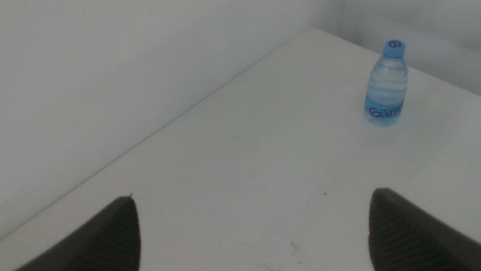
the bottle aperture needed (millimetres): 59
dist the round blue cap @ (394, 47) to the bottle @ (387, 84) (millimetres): 66
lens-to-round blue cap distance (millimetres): 584
